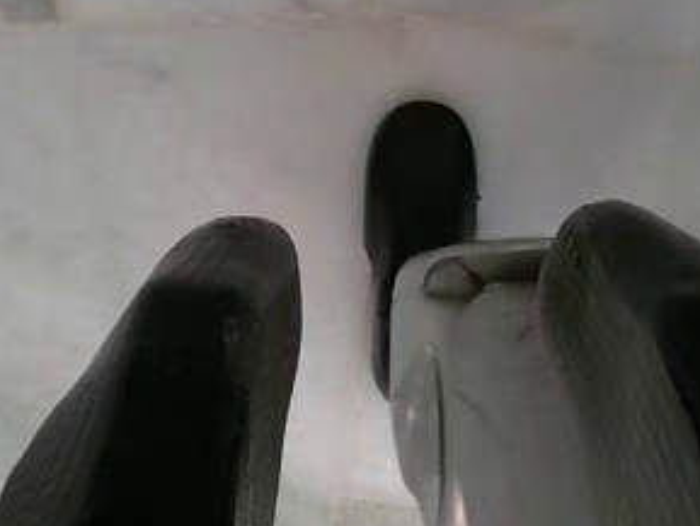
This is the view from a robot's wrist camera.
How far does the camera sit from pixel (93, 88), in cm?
Close to 64.4 cm.
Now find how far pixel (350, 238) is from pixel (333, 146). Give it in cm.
Estimated: 6.2 cm.
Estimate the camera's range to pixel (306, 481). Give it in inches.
About 26.9 in.
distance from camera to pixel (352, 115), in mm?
I'd say 642 mm.
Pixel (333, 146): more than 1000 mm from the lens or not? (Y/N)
N
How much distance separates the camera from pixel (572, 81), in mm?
The camera is 634 mm from pixel (572, 81).
